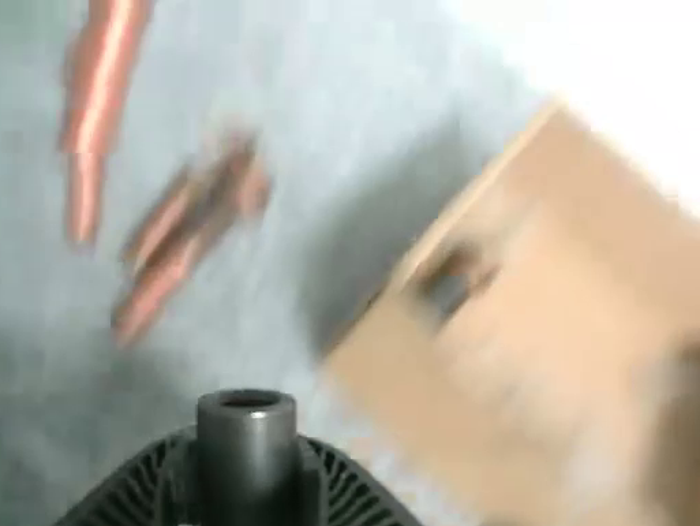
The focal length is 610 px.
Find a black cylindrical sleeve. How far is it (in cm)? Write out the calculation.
Location: (243, 513)
Edge pixels: (201, 497), (297, 494)
Apparent span = √((297 - 201)² + (497 - 494)²) = 96 px
Actual span ≈ 1.8 cm
Distance from the camera = focal length × actual span / apparent span = 610 × 1.8 / 96 = 11.4 cm
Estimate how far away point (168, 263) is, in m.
0.191
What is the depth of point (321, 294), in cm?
22.6
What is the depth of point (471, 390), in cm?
17.2
